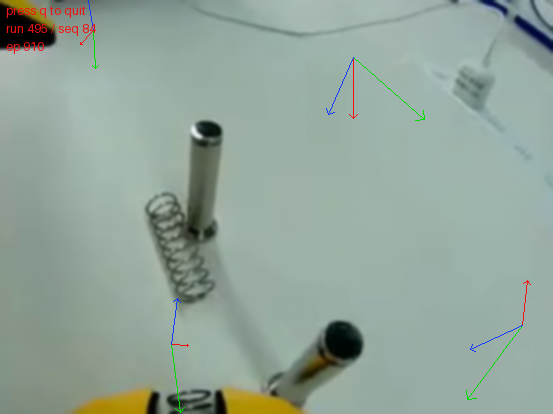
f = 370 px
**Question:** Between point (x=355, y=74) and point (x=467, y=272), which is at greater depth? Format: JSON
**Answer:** {"result": "point (x=355, y=74)"}

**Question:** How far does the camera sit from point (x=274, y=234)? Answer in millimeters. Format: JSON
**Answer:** {"result_mm": 176}

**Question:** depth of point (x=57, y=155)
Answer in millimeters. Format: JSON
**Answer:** {"result_mm": 182}

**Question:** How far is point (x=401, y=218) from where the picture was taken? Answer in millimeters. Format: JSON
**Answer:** {"result_mm": 203}

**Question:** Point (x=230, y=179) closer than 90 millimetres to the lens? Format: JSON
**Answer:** {"result": false}

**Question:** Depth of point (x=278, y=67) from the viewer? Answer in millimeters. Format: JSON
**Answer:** {"result_mm": 295}

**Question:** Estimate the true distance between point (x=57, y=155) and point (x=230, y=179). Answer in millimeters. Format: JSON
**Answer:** {"result_mm": 101}

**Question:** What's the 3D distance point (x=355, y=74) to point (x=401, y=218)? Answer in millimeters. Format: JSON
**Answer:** {"result_mm": 170}

